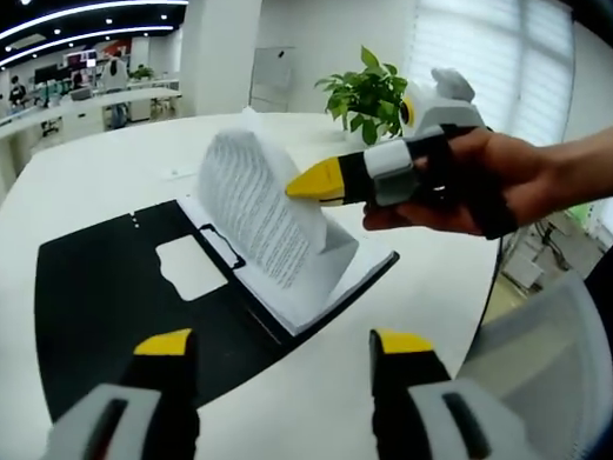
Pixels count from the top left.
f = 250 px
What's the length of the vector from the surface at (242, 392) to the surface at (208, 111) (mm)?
Approximately 2984 millimeters.
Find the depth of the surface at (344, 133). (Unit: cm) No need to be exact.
Looks like 106 centimeters.
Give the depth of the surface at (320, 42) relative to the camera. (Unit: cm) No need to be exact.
239 centimeters or so.
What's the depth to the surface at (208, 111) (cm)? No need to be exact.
About 250 centimeters from the camera.
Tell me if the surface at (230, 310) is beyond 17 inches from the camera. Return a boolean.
false
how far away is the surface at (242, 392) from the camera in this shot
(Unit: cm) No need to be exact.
It's roughly 18 centimeters from the lens.
